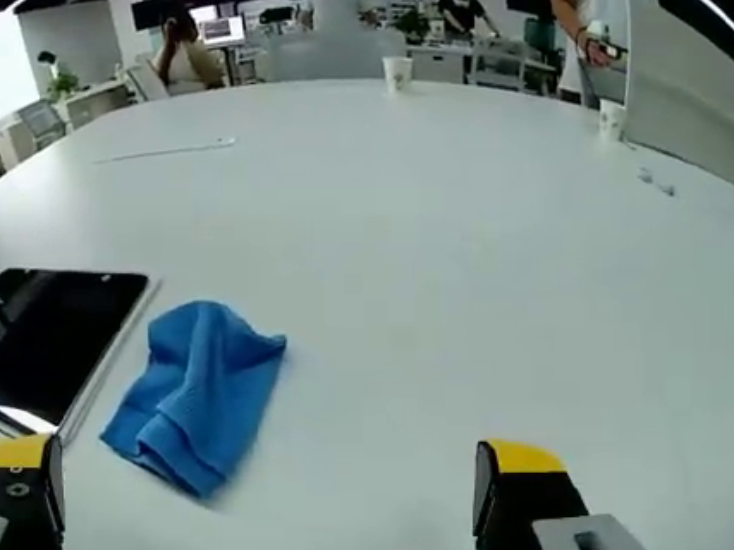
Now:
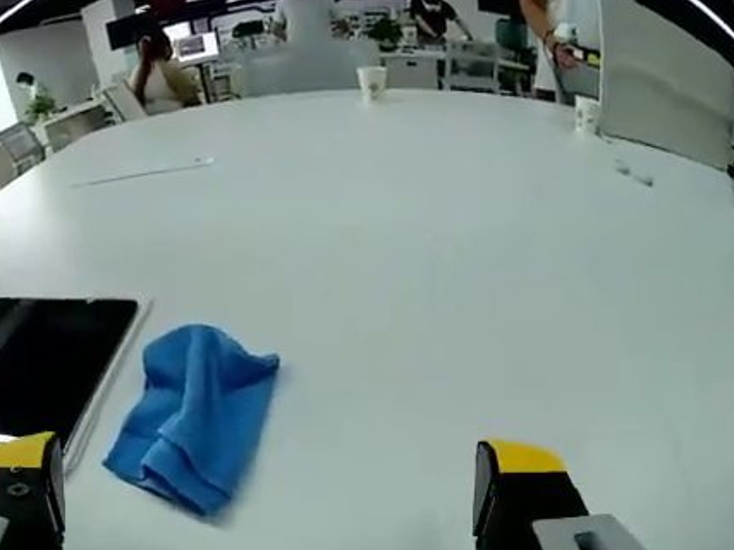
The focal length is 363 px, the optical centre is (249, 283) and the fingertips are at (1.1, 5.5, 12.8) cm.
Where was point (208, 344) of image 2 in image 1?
[215, 322]
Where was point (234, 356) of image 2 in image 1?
[241, 336]
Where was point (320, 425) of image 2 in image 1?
[324, 411]
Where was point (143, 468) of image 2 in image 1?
[139, 443]
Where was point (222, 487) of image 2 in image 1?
[220, 469]
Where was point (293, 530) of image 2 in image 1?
[289, 518]
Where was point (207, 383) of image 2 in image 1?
[211, 361]
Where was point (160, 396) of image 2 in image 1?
[163, 371]
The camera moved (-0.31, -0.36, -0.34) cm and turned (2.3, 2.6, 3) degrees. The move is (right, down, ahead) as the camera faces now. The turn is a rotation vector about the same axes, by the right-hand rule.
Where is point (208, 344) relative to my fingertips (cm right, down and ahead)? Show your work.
Same point in image 1: (215, 322)
Lens distortion: small
With the camera's turn undone = (215, 322) rotated by (-2.3, -2.6, -3) degrees = (201, 339)
Shift in x = 201 - 208 = -7 px, too small to triangulate
Depth ≈ 21.0 cm
Right of the camera = (x - centre x) × depth / focal length = (208 - 249) × 21.0 / 363 = -2.4 cm
Down from the camera = (y - centre y) × depth / focal length = (344 - 283) × 21.0 / 363 = 3.5 cm
From the fingertips = (right, down, depth) - fingertips = (-2.4, 3.5, 21.0) - (1.1, 5.5, 12.8) = (-3.5, -2.0, 8.2) cm
Between the fingers? no
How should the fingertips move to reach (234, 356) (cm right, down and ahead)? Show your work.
Same point in image 1: (241, 336)
Lens distortion: small
With the camera's turn undone = (241, 336) rotated by (-2.3, -2.6, -3) degrees = (228, 352)
Shift in x = 228 - 234 = -6 px, too small to triangulate
Depth ≈ 20.6 cm
Right of the camera = (x - centre x) × depth / focal length = (234 - 249) × 20.6 / 363 = -0.9 cm
Down from the camera = (y - centre y) × depth / focal length = (356 - 283) × 20.6 / 363 = 4.1 cm
From the fingertips = (right, down, depth) - fingertips = (-0.9, 4.1, 20.6) - (1.1, 5.5, 12.8) = (-2.0, -1.4, 7.8) cm
Between the fingers? no
